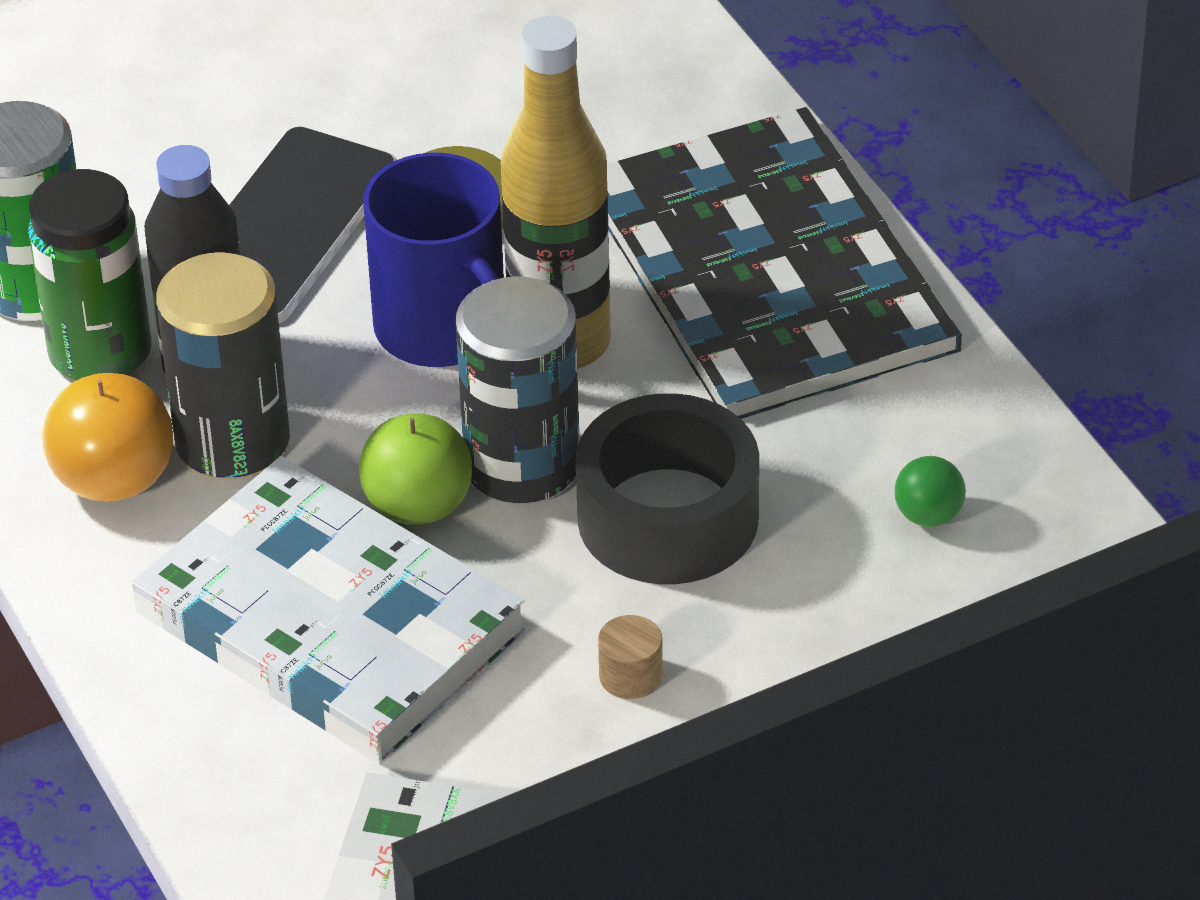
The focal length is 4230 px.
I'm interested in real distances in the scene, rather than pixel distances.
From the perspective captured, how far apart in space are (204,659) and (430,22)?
0.549 metres

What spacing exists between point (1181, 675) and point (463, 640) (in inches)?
21.02

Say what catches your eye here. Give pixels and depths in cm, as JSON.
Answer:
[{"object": "mug", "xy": [429, 250], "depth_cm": 240.2}, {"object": "cylinder", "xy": [630, 656], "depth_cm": 226.7}]

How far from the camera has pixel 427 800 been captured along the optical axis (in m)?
2.224

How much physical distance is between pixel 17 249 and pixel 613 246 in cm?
35.6

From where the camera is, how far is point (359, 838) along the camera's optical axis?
2.207 meters

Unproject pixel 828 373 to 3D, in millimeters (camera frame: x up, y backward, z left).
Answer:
(44, -2437, -132)

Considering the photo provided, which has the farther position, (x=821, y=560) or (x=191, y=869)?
(x=821, y=560)

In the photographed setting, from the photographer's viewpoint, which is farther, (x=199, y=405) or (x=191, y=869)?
(x=199, y=405)

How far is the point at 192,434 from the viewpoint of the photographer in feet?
7.824

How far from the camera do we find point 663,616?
232.8cm

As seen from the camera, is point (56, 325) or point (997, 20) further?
point (997, 20)

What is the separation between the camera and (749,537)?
2.357m

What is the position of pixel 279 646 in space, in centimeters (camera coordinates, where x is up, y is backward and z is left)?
(-10.6, -228.4, 17.3)

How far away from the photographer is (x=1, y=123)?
8.010ft

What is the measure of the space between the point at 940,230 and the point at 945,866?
1.724 m

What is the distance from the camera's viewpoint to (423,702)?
7.446 feet

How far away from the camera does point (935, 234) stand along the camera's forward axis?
11.646 ft
